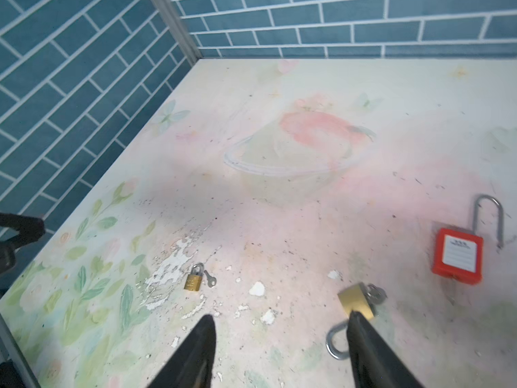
Hauling the brass padlock at 194,280 over to the red padlock at 459,247, which side of the brass padlock at 194,280 is the trailing side, right or left?
=> left
Which would a vertical shutter slit moving right-to-left across the frame expose first, the red padlock at 459,247 or the brass padlock at 194,280?
=> the red padlock
